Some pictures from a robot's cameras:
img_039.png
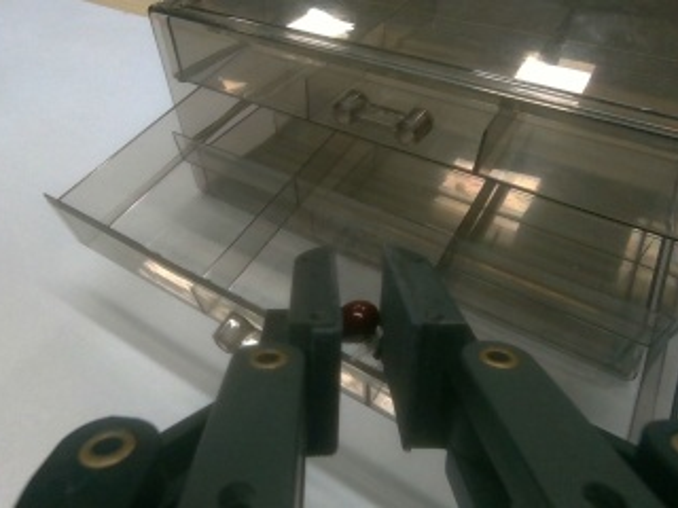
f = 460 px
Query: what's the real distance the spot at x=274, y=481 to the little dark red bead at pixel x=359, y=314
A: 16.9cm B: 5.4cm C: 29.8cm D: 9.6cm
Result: B
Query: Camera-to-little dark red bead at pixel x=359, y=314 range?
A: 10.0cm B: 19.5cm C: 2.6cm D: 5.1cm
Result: A
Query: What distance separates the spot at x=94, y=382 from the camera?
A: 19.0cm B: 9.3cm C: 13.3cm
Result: A
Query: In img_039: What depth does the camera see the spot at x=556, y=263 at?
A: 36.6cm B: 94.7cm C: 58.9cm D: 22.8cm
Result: D
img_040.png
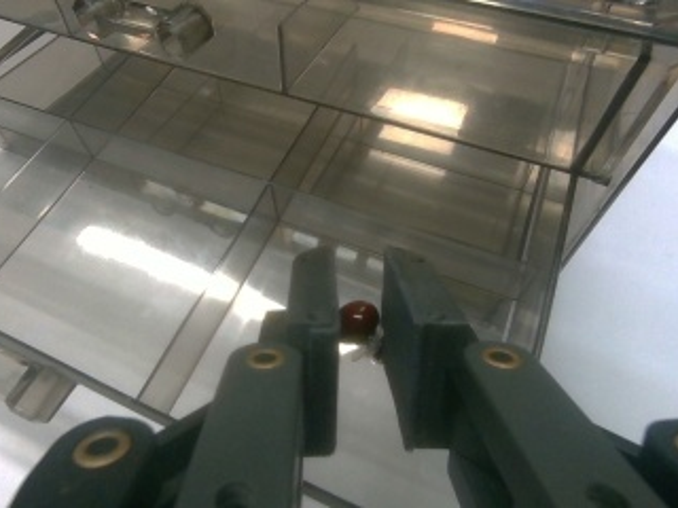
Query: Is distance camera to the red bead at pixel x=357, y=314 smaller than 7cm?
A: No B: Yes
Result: A
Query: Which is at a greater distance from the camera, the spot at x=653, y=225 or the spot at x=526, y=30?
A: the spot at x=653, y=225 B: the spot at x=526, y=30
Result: A
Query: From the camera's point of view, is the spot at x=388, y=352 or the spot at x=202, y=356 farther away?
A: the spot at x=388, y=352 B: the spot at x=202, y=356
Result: B
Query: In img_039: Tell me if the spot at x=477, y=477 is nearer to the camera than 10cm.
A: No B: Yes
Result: B
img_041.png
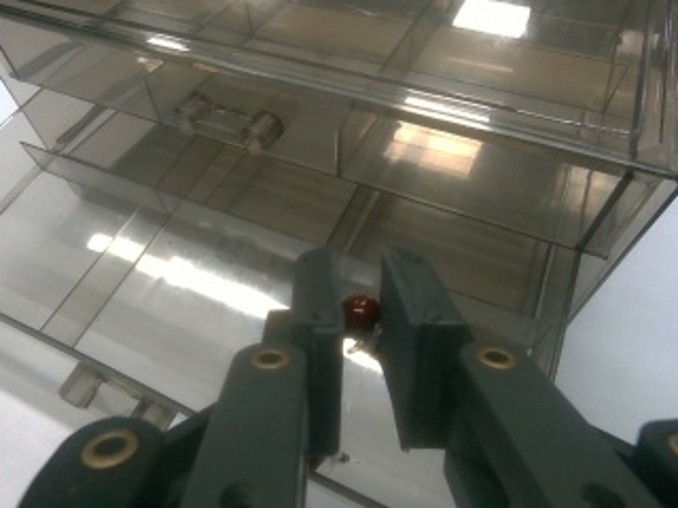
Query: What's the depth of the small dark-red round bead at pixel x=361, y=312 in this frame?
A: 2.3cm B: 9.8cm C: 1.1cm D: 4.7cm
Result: B
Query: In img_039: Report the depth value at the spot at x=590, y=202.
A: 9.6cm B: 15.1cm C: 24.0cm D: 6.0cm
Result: B
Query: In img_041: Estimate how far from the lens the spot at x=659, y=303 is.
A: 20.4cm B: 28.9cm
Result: A
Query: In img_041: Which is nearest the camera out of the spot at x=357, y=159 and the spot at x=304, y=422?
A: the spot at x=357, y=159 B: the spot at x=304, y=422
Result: B
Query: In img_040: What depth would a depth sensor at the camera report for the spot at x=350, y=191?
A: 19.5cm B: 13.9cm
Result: A
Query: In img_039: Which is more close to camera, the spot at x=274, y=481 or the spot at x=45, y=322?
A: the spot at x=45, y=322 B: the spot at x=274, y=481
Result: B
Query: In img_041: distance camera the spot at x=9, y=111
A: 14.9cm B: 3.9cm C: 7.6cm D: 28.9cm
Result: D
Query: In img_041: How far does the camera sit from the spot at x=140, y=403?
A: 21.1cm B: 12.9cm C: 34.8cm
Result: B
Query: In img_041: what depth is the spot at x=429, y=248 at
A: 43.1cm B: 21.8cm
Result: B
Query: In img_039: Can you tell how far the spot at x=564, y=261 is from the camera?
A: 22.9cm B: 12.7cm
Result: A
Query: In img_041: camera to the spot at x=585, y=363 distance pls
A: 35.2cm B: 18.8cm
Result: B
